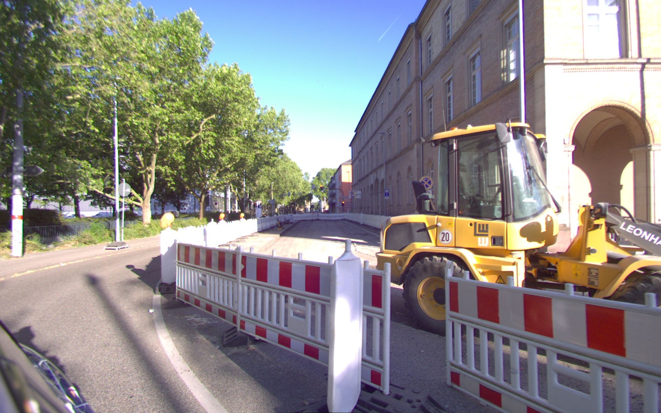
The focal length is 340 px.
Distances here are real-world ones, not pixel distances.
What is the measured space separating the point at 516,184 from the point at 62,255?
15.3 meters

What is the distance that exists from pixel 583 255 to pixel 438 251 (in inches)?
63.7

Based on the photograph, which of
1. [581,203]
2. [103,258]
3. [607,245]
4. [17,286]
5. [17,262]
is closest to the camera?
[607,245]

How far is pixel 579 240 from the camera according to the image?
13.8 ft

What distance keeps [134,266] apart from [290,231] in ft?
68.7

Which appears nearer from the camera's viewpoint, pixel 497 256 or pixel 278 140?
pixel 497 256

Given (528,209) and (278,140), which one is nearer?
(528,209)

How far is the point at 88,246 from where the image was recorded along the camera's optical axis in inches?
648

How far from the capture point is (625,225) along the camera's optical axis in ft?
12.2

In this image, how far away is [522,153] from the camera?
4.27 metres

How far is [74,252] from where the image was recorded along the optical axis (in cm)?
1405

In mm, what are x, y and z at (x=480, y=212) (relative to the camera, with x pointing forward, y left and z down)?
(4577, -2069, 93)

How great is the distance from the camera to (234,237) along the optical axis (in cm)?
1940

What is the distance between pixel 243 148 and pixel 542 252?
3207 centimetres

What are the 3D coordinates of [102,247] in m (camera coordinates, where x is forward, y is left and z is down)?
(16.44, 10.67, 1.96)

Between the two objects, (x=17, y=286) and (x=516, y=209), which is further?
(x=17, y=286)

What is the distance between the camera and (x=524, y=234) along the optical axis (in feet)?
13.4

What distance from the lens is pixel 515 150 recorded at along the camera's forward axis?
4.23 m

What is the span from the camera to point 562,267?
4.30 metres

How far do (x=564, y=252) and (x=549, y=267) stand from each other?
44cm

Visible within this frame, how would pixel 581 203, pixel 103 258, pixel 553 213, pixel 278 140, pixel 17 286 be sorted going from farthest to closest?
pixel 278 140 → pixel 103 258 → pixel 17 286 → pixel 581 203 → pixel 553 213

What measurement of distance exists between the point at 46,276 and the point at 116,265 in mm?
1978

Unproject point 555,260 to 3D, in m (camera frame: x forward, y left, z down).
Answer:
(4.21, -2.82, 0.65)
